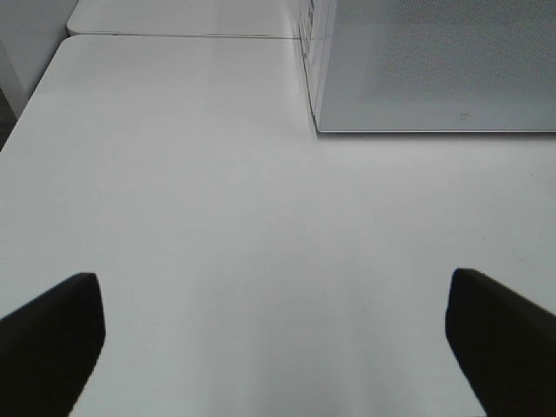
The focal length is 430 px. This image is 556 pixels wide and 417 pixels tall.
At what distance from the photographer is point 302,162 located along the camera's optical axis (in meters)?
0.50

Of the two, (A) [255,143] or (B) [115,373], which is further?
(A) [255,143]

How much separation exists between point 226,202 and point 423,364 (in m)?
0.24

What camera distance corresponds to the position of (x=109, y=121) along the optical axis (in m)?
0.53

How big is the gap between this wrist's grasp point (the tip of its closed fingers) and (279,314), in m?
0.26

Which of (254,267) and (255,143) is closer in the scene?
(254,267)

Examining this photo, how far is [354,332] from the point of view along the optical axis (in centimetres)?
35.7

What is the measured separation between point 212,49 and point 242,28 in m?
0.09

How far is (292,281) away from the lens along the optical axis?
0.39 meters

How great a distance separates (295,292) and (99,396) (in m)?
0.17

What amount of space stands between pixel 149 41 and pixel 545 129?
22.13 inches

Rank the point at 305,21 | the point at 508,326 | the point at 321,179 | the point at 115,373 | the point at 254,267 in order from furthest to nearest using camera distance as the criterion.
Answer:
the point at 305,21 → the point at 321,179 → the point at 254,267 → the point at 115,373 → the point at 508,326

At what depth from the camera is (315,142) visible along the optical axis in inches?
20.54

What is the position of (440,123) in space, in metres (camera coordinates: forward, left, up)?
(0.519, -0.198, 0.079)

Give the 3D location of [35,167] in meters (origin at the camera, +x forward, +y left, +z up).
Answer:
(0.475, 0.265, 0.025)

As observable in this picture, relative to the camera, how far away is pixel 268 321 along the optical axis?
360 mm

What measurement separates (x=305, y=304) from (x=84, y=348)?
28.0cm

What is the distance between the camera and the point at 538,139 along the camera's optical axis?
533 mm

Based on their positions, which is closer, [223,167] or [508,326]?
[508,326]

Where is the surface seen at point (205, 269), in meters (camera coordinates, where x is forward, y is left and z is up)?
(0.392, 0.065, -0.073)

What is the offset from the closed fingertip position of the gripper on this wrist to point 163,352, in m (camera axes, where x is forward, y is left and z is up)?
(0.218, 0.088, -0.096)

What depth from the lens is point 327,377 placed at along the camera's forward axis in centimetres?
33.0

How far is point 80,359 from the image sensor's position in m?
0.11

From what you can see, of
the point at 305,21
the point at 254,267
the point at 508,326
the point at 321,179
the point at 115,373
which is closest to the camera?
the point at 508,326

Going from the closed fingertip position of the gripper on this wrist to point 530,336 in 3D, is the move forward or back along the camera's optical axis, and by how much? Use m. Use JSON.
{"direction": "back", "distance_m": 0.033}

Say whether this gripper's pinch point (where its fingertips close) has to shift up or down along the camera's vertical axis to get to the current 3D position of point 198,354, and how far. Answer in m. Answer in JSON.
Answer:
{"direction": "down", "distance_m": 0.098}

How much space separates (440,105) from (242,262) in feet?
0.97
